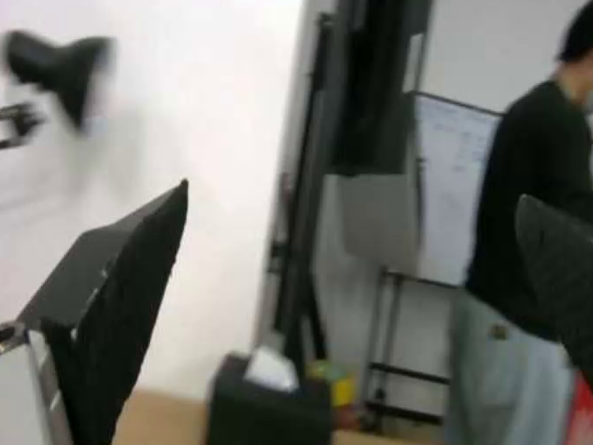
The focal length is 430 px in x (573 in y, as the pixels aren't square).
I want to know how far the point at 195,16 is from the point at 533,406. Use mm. 1252
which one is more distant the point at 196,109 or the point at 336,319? point at 336,319
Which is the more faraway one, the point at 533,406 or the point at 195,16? point at 533,406
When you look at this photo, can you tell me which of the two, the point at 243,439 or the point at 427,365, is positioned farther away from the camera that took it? point at 427,365
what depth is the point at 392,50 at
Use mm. 835
